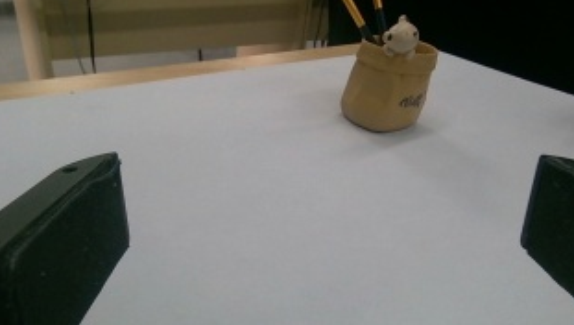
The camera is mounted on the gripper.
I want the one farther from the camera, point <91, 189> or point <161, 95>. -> point <161, 95>
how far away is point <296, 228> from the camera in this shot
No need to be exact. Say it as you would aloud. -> ten inches
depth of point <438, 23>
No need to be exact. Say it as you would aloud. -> forty-eight inches
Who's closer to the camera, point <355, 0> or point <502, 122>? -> point <502, 122>
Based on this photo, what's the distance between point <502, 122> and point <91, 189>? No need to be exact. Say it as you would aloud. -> nineteen inches
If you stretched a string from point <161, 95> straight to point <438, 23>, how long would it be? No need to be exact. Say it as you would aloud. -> forty-two inches
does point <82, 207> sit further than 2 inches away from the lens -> yes
